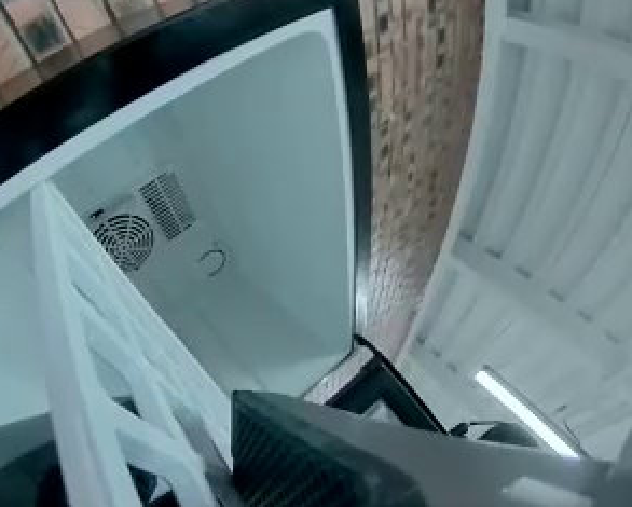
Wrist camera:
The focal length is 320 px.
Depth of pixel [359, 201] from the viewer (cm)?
Estimated at 24.7 centimetres.
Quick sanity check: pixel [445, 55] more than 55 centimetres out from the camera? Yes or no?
yes
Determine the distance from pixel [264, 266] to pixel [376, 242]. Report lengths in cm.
Looks like 89.7 centimetres.
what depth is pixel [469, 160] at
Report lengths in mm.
Roughly 1598 millimetres.
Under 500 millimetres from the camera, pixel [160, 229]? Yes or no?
yes
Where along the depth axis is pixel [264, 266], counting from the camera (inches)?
Pixel [264, 266] sits about 16.7 inches away.
